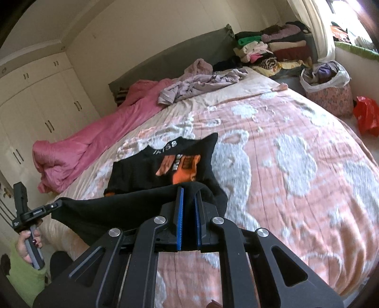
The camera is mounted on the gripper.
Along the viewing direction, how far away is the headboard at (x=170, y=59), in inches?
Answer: 68.1 in.
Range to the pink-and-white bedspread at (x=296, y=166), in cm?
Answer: 22.4 cm.
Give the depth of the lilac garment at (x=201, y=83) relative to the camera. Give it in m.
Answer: 0.952 m.
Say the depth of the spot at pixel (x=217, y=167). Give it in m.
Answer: 0.330 m.
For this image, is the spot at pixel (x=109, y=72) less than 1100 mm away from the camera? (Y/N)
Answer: N.
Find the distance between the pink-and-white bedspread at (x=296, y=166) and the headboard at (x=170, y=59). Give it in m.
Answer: 2.092 m.
